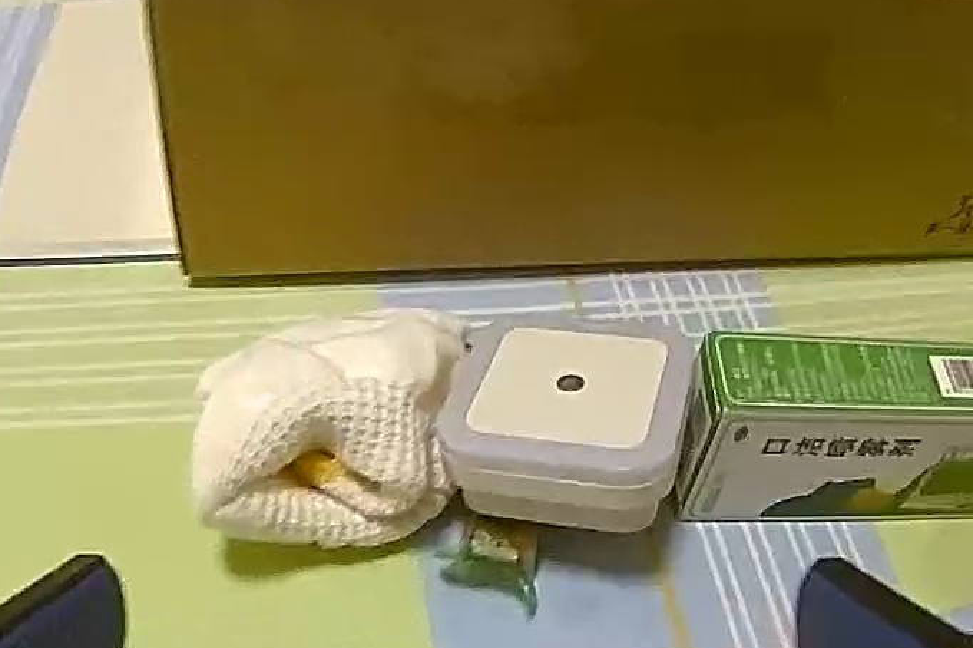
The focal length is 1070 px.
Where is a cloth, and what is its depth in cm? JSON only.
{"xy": [321, 436], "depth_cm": 28.1}
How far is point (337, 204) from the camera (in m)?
0.348
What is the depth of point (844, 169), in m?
0.363
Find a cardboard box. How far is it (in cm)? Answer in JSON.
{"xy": [608, 113], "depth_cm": 33.2}
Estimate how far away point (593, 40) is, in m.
0.309
